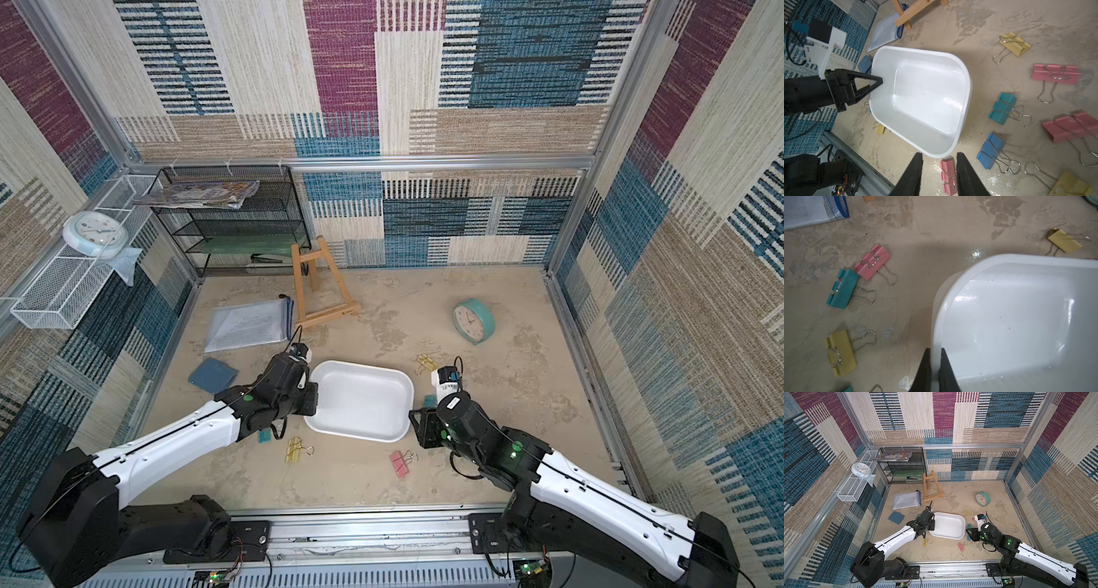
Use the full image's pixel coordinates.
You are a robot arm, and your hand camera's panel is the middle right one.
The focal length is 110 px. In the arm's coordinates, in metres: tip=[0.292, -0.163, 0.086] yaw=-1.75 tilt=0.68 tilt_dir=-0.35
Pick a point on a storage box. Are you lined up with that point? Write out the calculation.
Storage box: pixel (1021, 322)
Where the gripper would land if lowered vertically: (930, 337)
Gap right in the image ≈ 0.129 m
Gap up in the image ≈ 0.019 m
Image right, in the arm's axes = (cos(yaw), sin(yaw)) = (cos(-1.75), sin(-1.75)) = (-0.178, -0.984)
Image up, in the arm's axes = (-sin(yaw), cos(yaw)) = (0.984, -0.178)
Move = gap right * image right + gap up * image up = 0.129 * (-0.178, -0.984) + 0.019 * (0.984, -0.178) = (-0.004, -0.130) m
Target = tip + move = (0.292, -0.163) + (-0.004, -0.130) = (0.288, -0.293) m
Distance to move = sqrt((-0.004)^2 + (-0.130)^2) = 0.130 m
Lined up (within 0.02 m)? 0.130 >= 0.02, so no
